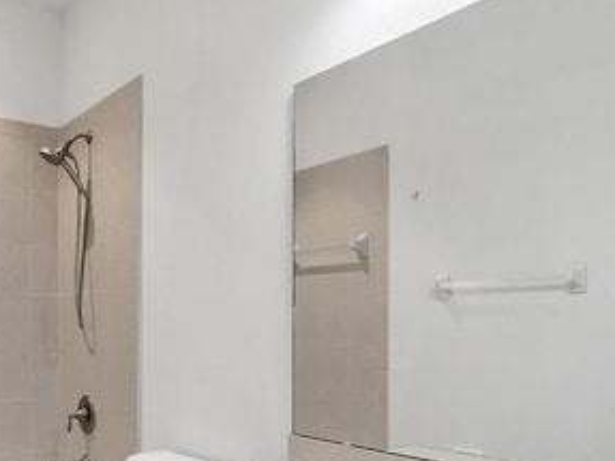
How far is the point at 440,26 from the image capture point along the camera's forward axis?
1.50 metres

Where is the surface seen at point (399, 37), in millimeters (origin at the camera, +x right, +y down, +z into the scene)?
(203, -446, 1582)

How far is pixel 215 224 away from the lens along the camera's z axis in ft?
6.67

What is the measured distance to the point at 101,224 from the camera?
2.66m

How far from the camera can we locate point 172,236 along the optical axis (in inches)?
87.4

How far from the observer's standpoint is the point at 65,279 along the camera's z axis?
291 cm

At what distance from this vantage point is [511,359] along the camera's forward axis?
130 centimetres

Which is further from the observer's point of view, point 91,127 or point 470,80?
point 91,127

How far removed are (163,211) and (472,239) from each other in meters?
1.26

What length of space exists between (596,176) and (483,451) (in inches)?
22.7

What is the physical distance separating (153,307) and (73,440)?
96cm

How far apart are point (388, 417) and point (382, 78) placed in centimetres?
83

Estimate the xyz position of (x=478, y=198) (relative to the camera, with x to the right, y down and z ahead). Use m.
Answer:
(0.35, -0.06, 1.40)

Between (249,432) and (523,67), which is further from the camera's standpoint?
(249,432)

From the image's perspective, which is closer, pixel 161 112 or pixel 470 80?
pixel 470 80

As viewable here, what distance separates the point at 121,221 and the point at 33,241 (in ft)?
2.26

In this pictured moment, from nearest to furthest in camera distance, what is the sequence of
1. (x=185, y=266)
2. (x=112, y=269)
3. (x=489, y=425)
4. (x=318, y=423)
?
(x=489, y=425) → (x=318, y=423) → (x=185, y=266) → (x=112, y=269)

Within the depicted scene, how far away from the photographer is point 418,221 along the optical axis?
1.51m

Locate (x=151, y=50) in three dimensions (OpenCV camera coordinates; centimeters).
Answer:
(-63, -70, 245)

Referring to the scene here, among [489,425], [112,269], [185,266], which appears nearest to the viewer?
[489,425]

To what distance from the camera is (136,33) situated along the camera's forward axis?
2.56m

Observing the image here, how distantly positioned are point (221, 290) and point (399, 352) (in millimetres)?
706

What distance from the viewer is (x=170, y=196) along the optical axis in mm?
2255
